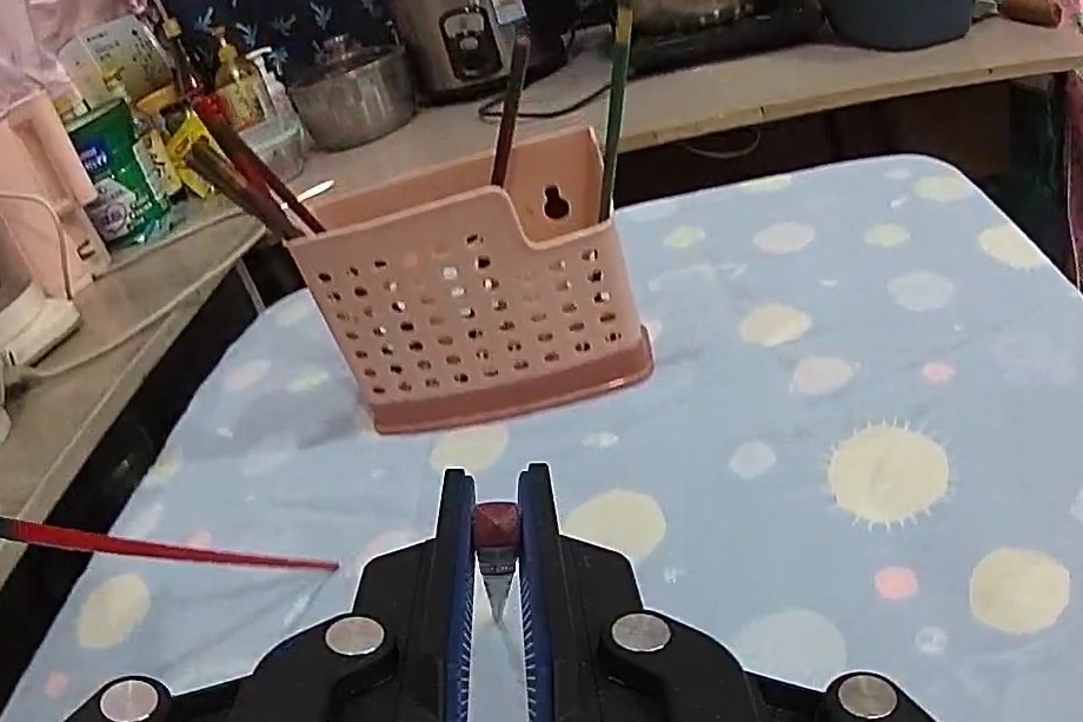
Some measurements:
A hand reaching in from which edge of the photo is more likely to knock the light blue cloth at (890, 449), right or left?
=> right
Dragging the light blue cloth at (890, 449) to the right in the image: away from the centre or toward the centre?
=> away from the centre
